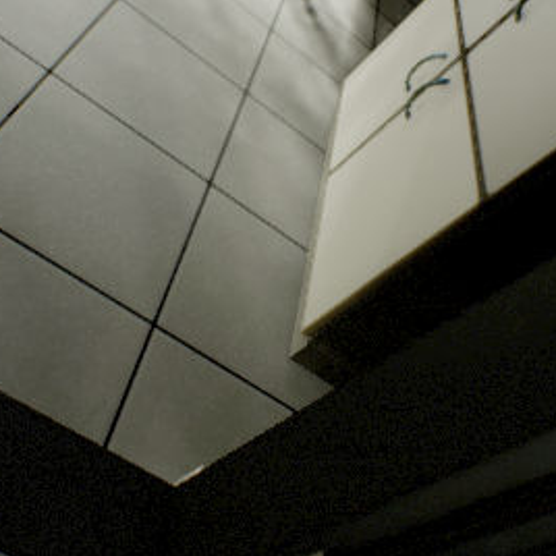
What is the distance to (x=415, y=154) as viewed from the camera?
5.03ft

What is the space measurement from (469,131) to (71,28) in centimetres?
111

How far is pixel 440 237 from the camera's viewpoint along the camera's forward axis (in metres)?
1.27

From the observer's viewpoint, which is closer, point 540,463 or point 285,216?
point 540,463

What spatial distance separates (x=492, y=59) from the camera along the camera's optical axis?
57.8 inches

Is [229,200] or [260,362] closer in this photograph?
[260,362]

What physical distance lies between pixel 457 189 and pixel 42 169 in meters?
0.89

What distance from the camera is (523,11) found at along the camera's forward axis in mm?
1467

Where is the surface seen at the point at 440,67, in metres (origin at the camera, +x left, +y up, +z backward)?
(-0.43, 0.56, -1.69)

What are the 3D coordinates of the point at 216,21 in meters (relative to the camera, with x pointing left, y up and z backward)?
(0.22, 0.92, -2.24)

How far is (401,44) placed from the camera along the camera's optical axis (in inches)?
80.6

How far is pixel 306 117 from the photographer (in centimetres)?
229

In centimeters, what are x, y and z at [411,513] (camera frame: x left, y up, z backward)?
(-15, -25, -78)

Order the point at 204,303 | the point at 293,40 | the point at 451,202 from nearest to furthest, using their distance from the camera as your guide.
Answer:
1. the point at 451,202
2. the point at 204,303
3. the point at 293,40

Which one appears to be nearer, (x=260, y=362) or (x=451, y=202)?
(x=451, y=202)

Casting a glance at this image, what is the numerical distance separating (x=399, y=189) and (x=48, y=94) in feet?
2.87

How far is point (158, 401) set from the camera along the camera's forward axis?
135 centimetres

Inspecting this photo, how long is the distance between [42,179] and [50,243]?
165 mm

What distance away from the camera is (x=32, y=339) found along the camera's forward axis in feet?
4.08

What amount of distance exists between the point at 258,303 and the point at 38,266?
0.55 m

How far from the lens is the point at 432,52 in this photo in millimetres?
1788

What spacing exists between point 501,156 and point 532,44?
32cm

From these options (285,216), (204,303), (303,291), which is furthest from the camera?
(285,216)
